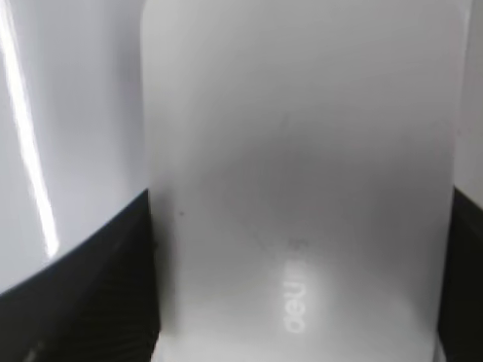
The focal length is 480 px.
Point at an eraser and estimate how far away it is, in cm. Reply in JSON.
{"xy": [299, 158], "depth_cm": 9.4}
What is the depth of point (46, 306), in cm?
7.0
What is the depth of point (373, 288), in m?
0.100
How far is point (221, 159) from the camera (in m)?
0.095
